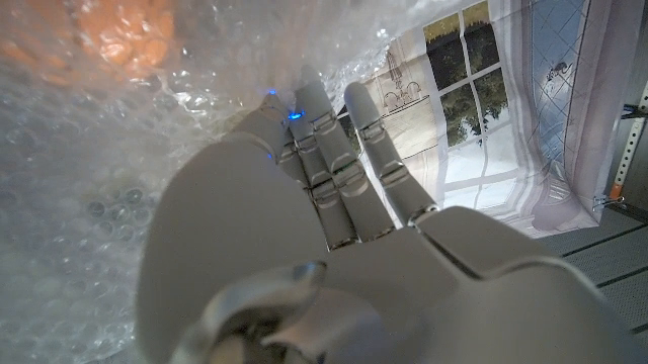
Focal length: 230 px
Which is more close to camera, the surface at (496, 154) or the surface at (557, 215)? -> surface at (496, 154)
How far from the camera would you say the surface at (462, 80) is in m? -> 0.487
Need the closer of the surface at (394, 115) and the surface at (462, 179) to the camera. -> surface at (394, 115)
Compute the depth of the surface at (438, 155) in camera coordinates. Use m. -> 0.525
